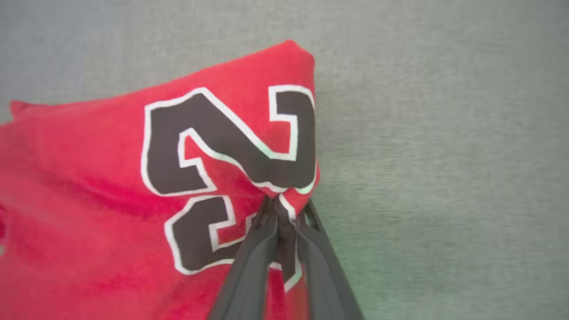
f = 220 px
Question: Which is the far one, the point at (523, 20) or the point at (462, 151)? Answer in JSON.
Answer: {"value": "point at (523, 20)"}

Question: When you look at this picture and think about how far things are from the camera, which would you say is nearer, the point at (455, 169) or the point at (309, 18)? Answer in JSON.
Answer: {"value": "point at (455, 169)"}

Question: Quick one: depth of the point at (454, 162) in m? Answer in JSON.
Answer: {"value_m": 0.145}

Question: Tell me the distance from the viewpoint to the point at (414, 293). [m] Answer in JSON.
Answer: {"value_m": 0.130}

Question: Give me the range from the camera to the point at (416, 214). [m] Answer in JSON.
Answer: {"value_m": 0.138}

